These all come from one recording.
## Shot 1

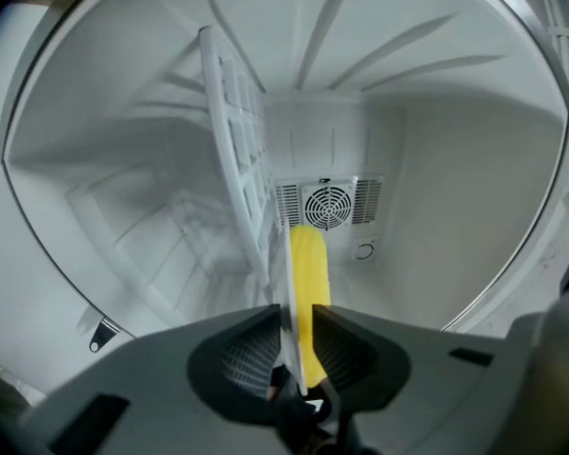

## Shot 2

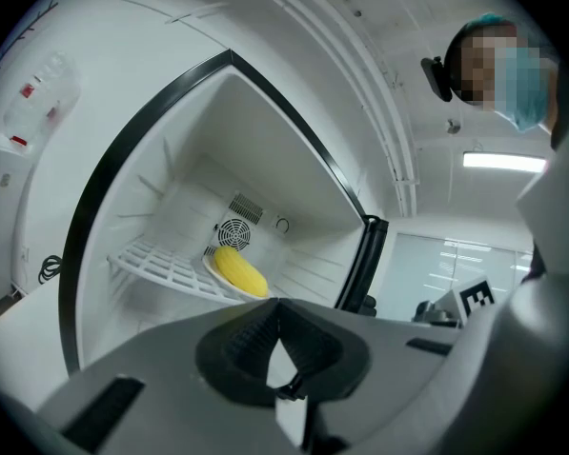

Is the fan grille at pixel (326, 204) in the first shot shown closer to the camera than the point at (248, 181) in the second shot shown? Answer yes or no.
Yes.
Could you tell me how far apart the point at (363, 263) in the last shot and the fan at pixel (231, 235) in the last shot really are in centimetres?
31 centimeters.
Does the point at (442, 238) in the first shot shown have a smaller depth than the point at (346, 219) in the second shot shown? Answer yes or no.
Yes.
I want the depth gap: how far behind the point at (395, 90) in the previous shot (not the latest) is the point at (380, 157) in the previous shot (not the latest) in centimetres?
10 centimeters.
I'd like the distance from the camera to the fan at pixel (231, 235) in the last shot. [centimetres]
33 centimeters.
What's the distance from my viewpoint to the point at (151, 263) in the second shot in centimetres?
14 centimeters.
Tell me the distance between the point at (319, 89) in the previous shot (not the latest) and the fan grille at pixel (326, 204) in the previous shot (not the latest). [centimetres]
17 centimeters.
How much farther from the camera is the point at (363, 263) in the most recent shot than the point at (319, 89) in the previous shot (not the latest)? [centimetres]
14 centimeters.
